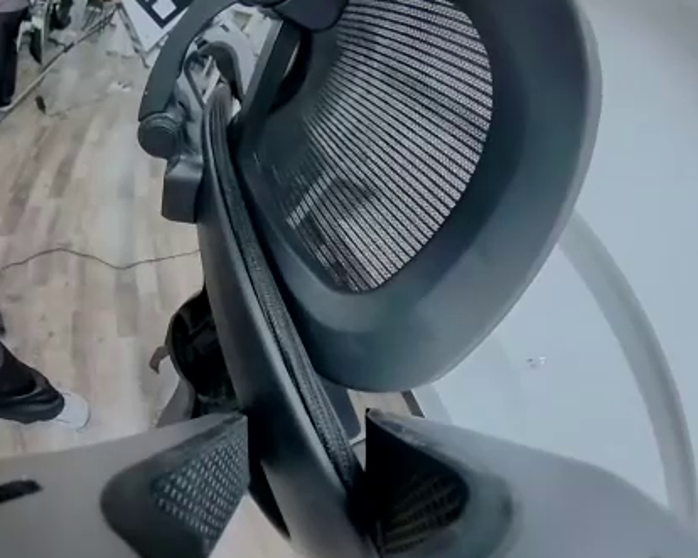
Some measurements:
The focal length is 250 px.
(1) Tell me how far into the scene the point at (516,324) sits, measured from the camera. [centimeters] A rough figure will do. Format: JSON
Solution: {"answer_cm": 122}
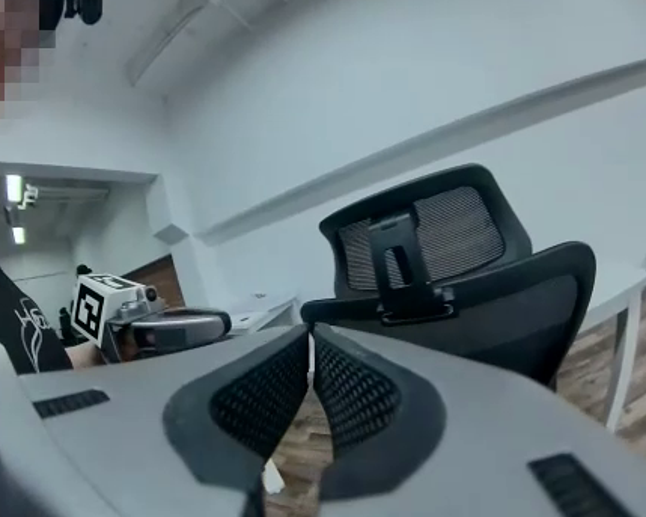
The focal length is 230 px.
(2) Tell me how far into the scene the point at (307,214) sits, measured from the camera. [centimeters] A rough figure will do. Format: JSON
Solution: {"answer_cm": 151}
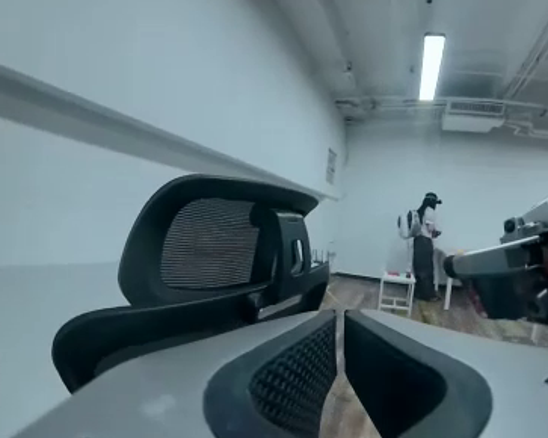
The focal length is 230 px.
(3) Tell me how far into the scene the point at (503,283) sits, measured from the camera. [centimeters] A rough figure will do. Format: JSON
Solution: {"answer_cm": 14}
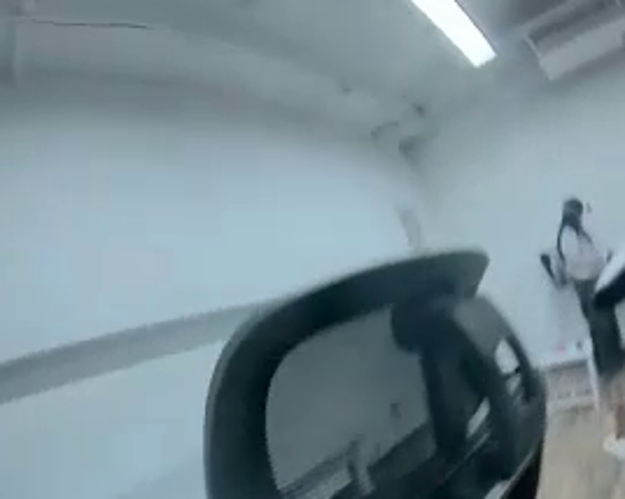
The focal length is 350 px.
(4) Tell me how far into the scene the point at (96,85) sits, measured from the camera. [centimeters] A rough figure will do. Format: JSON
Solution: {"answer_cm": 194}
